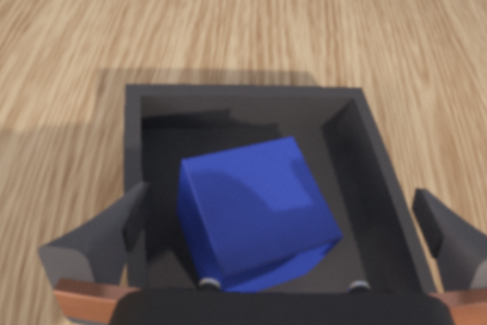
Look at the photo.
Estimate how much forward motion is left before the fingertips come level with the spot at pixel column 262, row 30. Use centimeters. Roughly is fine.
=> I'd say 15 cm.
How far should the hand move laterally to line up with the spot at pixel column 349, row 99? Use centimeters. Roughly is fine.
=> I'd say 3 cm right.
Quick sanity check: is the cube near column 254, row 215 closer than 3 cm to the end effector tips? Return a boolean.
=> True
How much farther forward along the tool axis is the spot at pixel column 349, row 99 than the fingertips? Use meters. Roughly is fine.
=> About 0.08 m, forward only.
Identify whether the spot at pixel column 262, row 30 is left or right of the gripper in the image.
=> Left!
